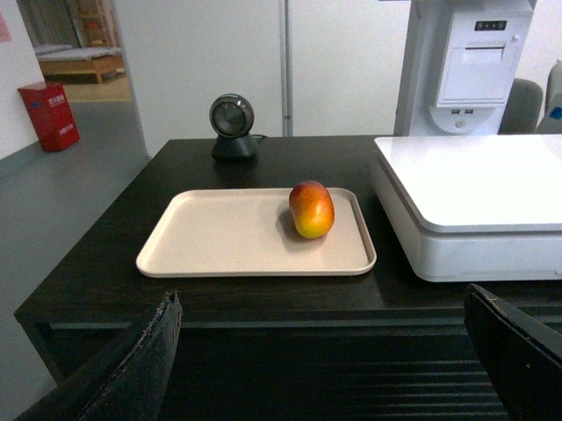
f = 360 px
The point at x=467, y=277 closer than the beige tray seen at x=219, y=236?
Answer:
Yes
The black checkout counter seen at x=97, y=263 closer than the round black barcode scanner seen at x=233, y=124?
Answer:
Yes
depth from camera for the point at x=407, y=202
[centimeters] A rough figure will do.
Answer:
42 cm.
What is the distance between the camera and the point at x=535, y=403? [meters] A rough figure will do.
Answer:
It's about 0.08 m away.
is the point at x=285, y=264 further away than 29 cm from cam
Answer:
Yes
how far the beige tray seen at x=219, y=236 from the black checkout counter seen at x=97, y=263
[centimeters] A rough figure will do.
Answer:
Somewhere around 16 cm.
